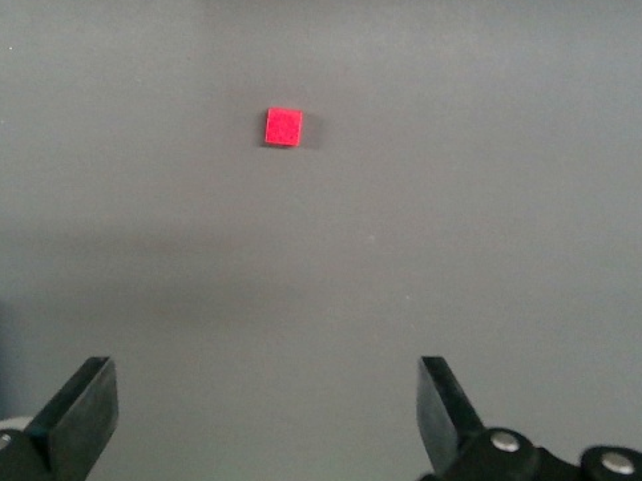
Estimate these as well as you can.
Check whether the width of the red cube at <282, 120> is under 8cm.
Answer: Yep.
